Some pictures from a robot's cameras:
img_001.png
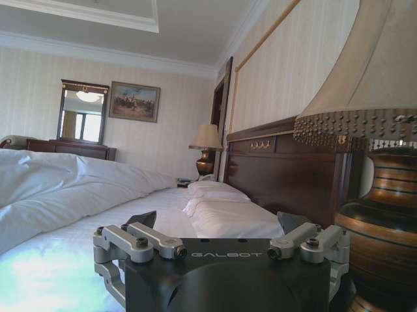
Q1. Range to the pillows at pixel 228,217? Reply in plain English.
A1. The camera is 1.08 m from the pillows at pixel 228,217.

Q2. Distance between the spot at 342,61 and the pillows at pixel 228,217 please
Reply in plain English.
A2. approx 0.75 m

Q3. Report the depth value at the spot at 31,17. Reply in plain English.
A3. 3.33 m.

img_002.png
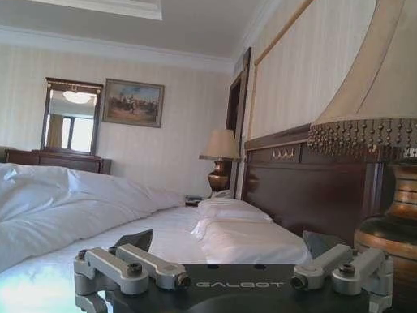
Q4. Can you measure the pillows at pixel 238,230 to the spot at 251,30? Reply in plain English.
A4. 2.68 m or so.

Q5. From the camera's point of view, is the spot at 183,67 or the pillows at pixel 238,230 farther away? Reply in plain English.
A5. The spot at 183,67 is farther.

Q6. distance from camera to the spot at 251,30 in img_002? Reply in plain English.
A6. I'd say 3.40 m.

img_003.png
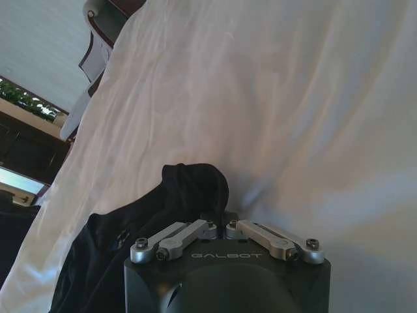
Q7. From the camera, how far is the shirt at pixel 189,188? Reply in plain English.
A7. Estimated at 0.23 m.

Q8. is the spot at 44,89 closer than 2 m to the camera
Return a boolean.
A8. False

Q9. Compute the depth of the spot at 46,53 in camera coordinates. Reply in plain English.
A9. Roughly 3.36 m from the viewpoint.

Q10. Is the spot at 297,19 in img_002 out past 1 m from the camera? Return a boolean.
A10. True

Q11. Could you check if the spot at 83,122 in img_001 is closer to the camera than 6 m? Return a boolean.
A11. True

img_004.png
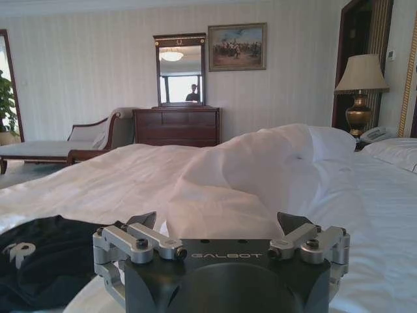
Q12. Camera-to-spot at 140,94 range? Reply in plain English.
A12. The camera is 3.78 m from the spot at 140,94.

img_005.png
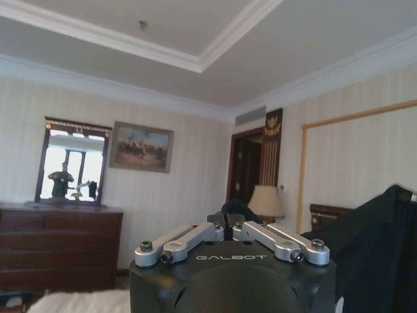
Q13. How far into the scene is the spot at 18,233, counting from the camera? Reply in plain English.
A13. Looks like 2.44 m.

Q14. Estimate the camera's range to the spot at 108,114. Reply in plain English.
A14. The depth is 3.28 m.

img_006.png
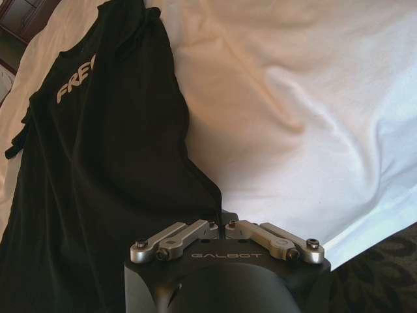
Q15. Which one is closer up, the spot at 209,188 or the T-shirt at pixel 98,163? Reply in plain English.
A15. Should be the spot at 209,188.

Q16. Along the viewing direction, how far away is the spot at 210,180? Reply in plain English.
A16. I'd estimate 0.24 m.

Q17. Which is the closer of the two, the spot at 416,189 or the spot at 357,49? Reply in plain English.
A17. It's the spot at 357,49.

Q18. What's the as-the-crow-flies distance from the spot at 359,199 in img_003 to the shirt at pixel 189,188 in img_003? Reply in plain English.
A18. I'd say 0.13 m.

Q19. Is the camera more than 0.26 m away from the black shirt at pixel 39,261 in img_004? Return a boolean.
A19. True

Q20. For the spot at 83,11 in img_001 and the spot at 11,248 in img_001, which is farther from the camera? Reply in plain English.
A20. The spot at 83,11 in img_001, by depth.

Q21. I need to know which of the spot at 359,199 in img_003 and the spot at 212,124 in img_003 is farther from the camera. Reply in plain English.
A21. My answer is the spot at 212,124 in img_003.

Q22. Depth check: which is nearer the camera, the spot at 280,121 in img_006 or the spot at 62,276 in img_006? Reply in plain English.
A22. The spot at 280,121 in img_006.

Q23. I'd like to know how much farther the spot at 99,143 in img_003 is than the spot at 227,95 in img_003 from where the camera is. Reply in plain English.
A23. Estimated 0.32 m.

